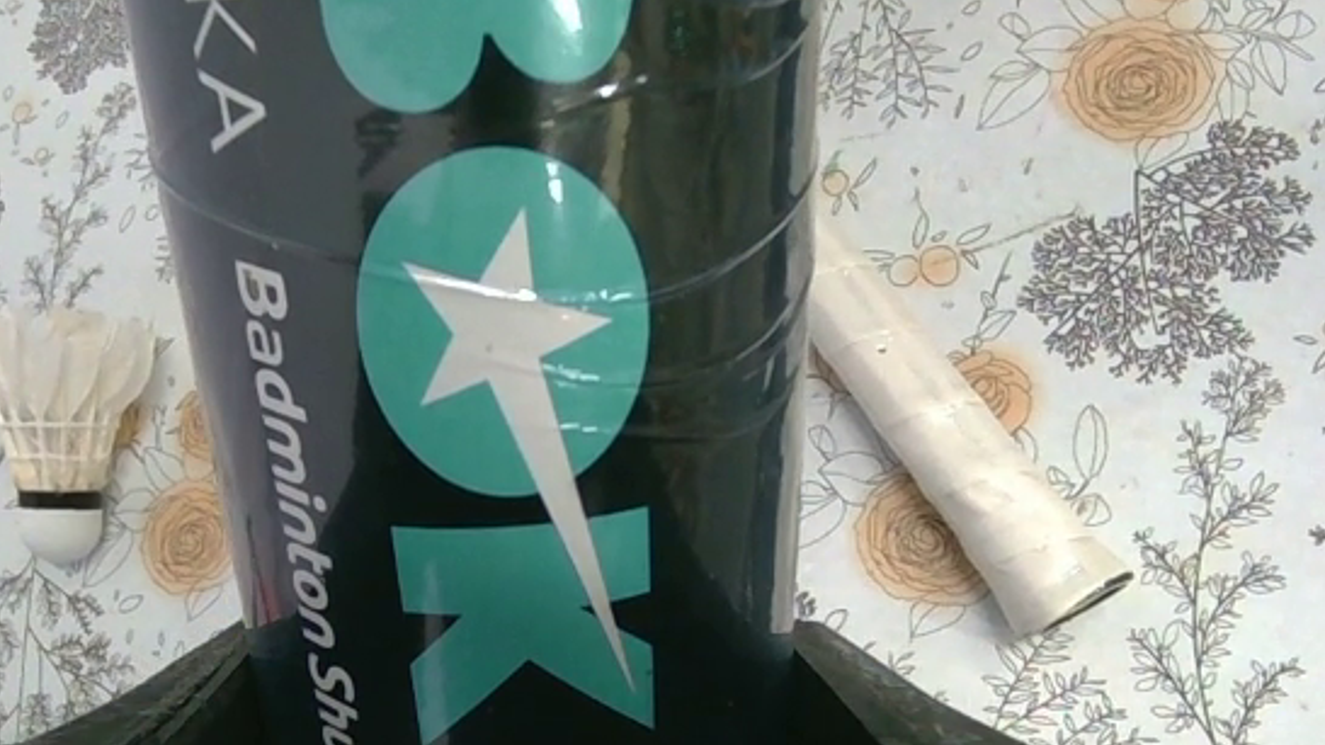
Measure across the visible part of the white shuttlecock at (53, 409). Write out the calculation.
Actual span ≈ 8.4 cm
Endpoints: (53, 311), (53, 561)
Span in pixels = 561 - 311 = 250 px
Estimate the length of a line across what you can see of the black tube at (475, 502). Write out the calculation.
Actual span ≈ 5.5 cm
Endpoints: (231, 502), (794, 502)
Span in pixels = 794 - 231 = 563 px
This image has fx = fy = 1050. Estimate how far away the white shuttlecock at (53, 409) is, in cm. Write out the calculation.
Distance = focal length · actual span / span in pixels = 1050 · 8.4 / 250 = 35.3 cm
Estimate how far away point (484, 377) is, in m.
0.084
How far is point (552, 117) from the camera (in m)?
0.076
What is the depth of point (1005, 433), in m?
0.271
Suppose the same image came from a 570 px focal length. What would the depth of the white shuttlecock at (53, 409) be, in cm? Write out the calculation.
Distance = focal length · actual span / span in pixels = 570 · 8.4 / 250 = 19.2 cm
